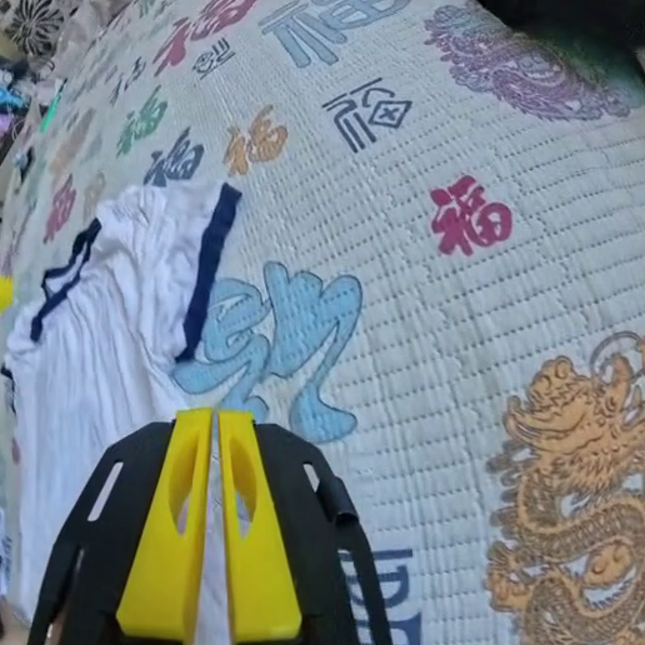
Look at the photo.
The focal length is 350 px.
Relative to the camera, pixel 453,294 sits at a depth of 157 mm.
Relative to the camera, pixel 509,505 sits at a depth of 124 mm.
Relative to the camera, pixel 429,431 sits at a depth of 144 mm.
